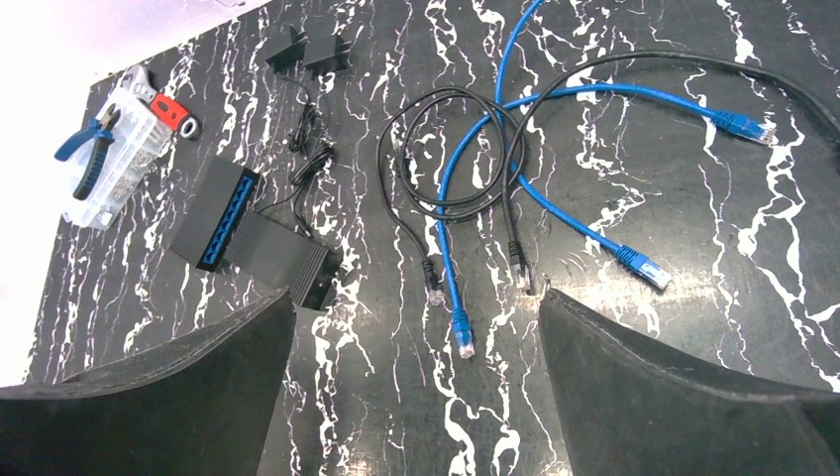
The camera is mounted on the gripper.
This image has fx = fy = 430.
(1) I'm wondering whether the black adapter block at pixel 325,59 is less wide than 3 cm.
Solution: no
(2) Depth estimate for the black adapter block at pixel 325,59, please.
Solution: 0.529 m
